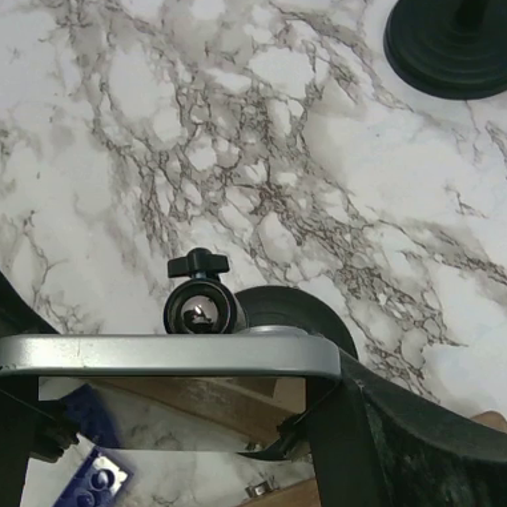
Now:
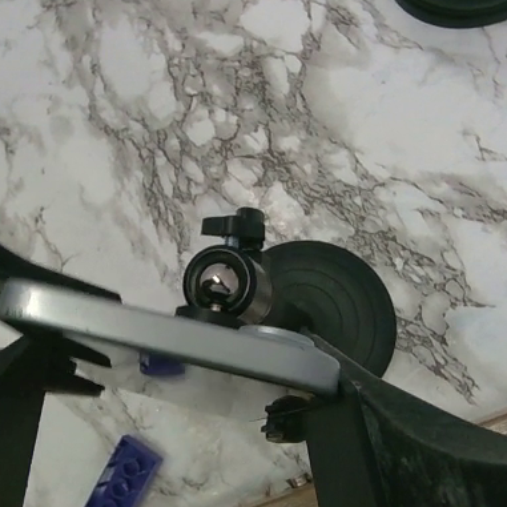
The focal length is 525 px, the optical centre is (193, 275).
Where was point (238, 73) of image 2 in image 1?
[244, 110]
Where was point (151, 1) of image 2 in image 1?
[165, 35]
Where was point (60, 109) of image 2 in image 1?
[63, 120]
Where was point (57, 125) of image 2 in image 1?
[58, 134]
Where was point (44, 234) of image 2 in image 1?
[31, 238]
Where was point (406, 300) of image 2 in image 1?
[387, 333]
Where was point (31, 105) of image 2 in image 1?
[33, 112]
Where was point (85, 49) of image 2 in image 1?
[96, 68]
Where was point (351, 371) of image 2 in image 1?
on the gripper
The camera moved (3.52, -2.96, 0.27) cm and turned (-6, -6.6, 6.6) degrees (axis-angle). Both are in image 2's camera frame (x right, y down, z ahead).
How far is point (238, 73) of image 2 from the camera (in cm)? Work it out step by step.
Same point in image 1: (244, 110)
Lens distortion: small
With the camera's turn undone = (244, 110) rotated by (6, 6.6, -6.6) degrees = (285, 35)
Shift in x = 285 - 238 = 47 px
Pixels from centre = 285 - 193 = 92 px
Depth = (focal length · move right - pixels from centre · move ahead) / shift = (525 · 3.52 - 92 · 0.27) / 47 = (1848 - 24.84) / 47 = 1823.16 / 47 = 38.8 cm
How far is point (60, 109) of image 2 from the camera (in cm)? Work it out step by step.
Same point in image 1: (63, 120)
Lens distortion: small
With the camera's turn undone = (63, 120) rotated by (6, 6.6, -6.6) degrees = (102, 76)
Shift in x = 102 - 60 = 42 px
Pixels from centre = 102 - 193 = -91 px
Depth = (focal length · move right - pixels from centre · move ahead) / shift = (525 · 3.52 - (-91) · 0.27) / 42 = (1848 - (-24.57)) / 42 = 1872.57 / 42 = 44.6 cm
